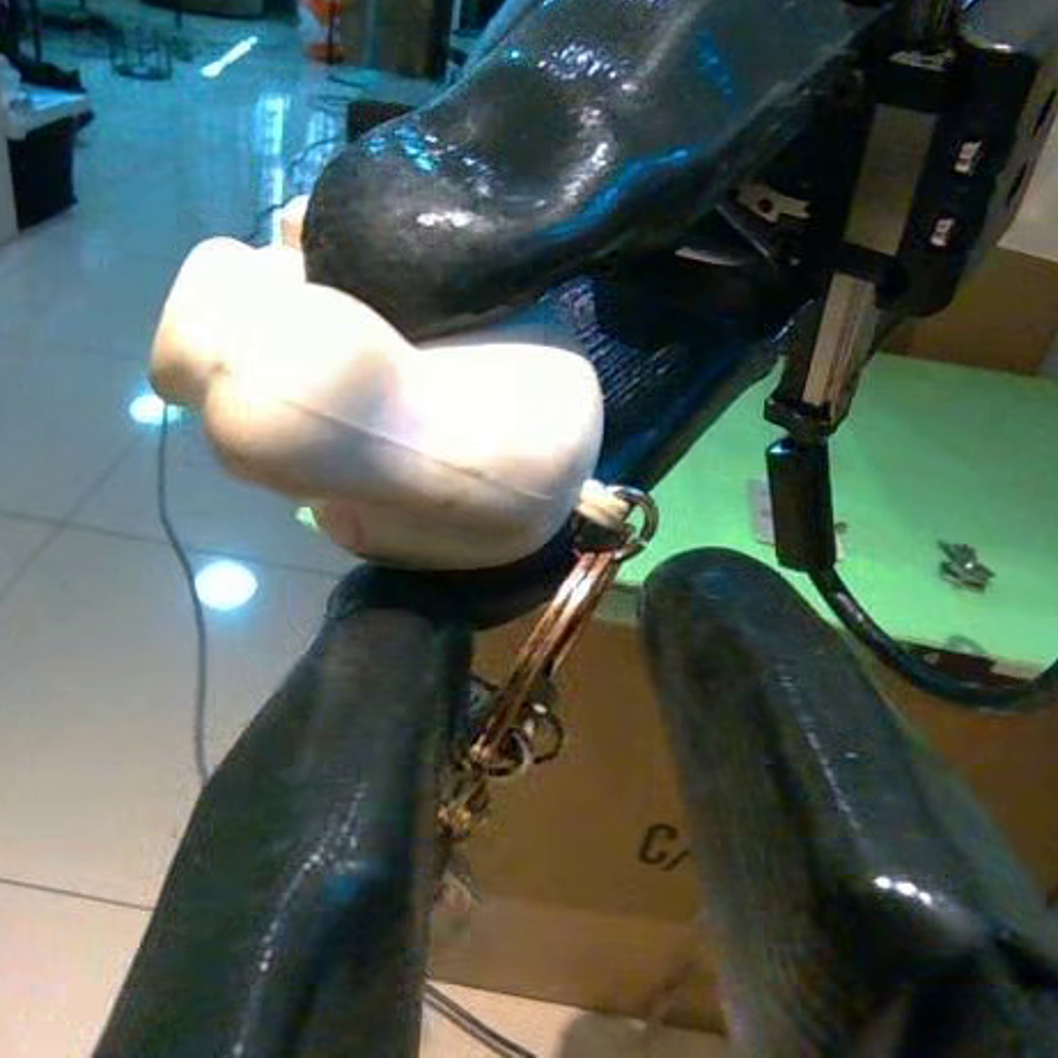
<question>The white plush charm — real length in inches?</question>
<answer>The physical length of the white plush charm comes to roughly 1.5 inches.</answer>
